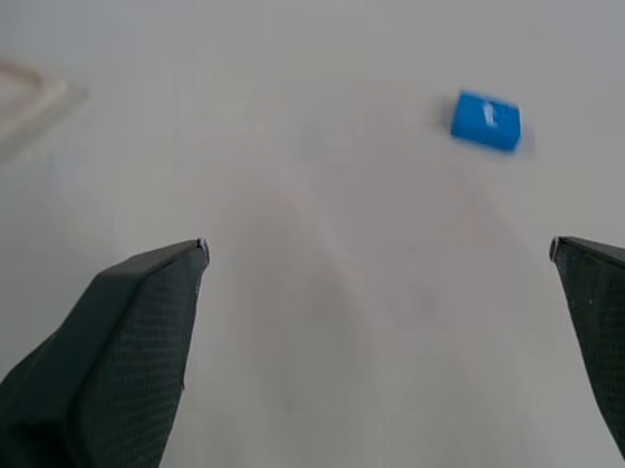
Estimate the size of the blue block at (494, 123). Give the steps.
Actual size ≈ 3.1 cm
Edges: (455, 112), (521, 131)
Apparent size = sqrt((521 - 455)^2 + (131 - 112)^2) = 69 px
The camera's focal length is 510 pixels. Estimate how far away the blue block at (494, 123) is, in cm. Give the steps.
Depth = focal length * actual size / apparent size = 510 * 3.1 / 69 = 22.9 cm
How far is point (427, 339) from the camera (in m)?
0.163
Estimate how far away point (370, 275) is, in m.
0.179
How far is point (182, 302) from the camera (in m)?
0.090
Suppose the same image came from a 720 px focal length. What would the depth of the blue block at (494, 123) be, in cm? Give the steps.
Depth = focal length * actual size / apparent size = 720 * 3.1 / 69 = 32.3 cm
